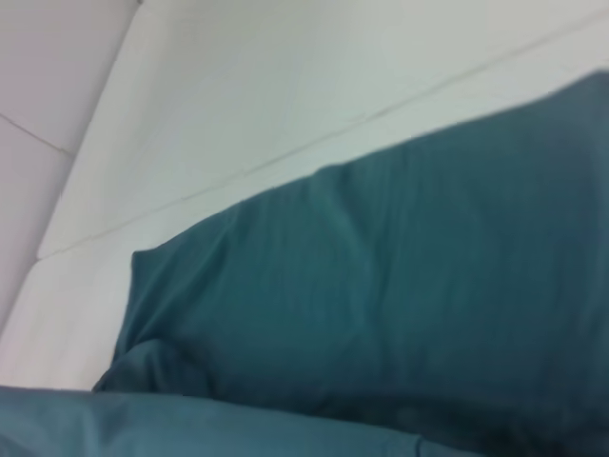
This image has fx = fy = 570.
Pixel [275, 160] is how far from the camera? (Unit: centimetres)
Somewhere near 58.6 cm.
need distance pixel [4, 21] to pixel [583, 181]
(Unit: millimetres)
1063 mm
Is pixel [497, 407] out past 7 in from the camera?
yes
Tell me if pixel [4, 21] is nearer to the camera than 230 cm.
yes
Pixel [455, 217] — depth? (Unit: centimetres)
38.5 cm, roughly.
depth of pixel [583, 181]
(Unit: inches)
The camera is 13.2 in from pixel [583, 181].
